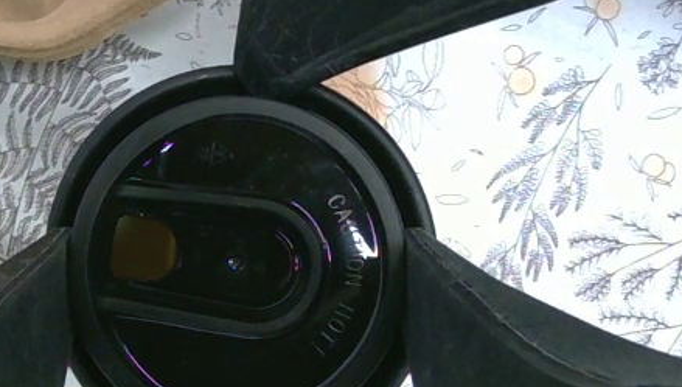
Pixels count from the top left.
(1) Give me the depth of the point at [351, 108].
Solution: 0.150 meters
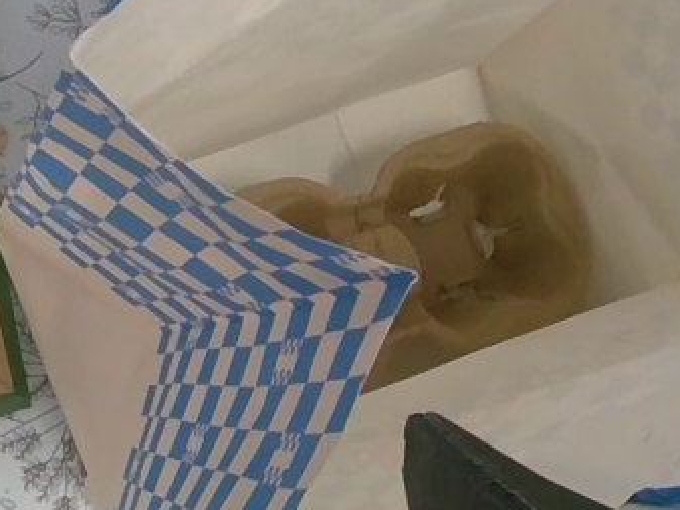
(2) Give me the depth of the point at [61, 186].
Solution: 0.212 meters
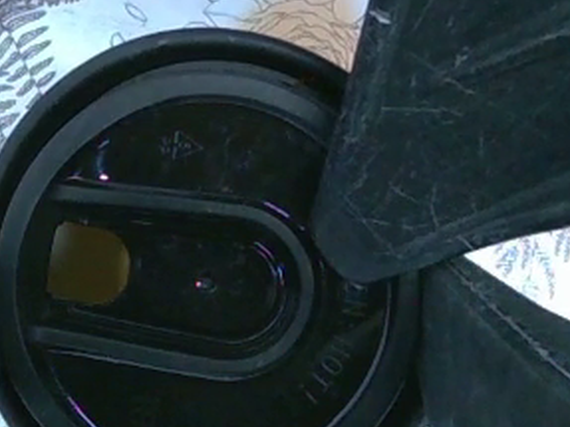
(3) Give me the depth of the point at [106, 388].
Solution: 0.141 meters
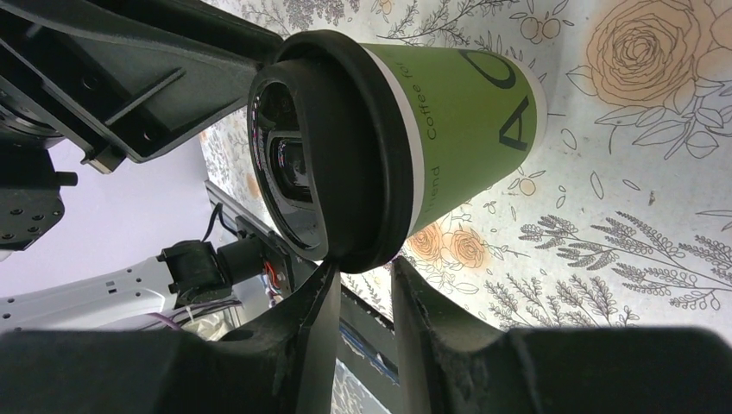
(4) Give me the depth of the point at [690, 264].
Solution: 0.150 meters
